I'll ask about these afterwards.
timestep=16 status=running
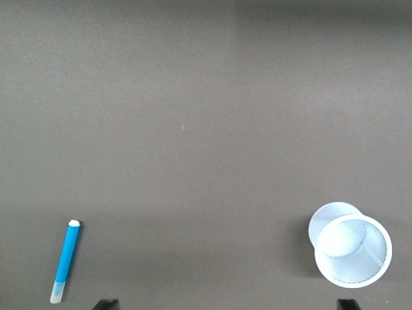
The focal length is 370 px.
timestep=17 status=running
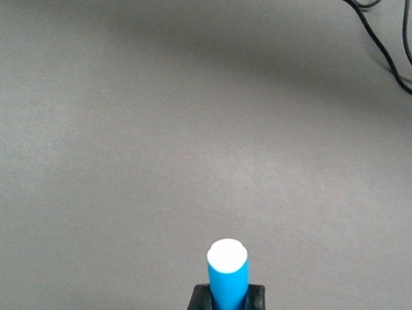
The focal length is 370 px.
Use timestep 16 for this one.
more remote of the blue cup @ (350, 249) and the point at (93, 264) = the point at (93, 264)
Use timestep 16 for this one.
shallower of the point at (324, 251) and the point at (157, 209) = the point at (324, 251)
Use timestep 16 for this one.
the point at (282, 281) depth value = 52 cm
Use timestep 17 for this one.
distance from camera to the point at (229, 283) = 13 cm
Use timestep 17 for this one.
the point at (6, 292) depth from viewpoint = 32 cm
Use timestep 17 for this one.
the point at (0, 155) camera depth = 35 cm
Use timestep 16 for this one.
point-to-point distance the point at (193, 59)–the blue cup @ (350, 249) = 34 cm
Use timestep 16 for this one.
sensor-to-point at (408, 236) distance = 49 cm
